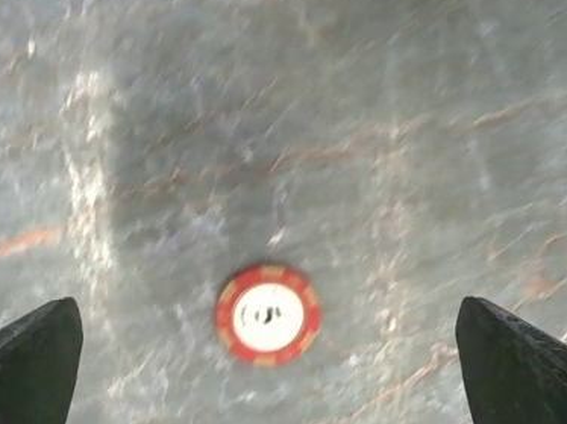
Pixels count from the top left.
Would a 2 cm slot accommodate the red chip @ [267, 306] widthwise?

nope

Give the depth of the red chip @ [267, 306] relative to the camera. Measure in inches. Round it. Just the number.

10

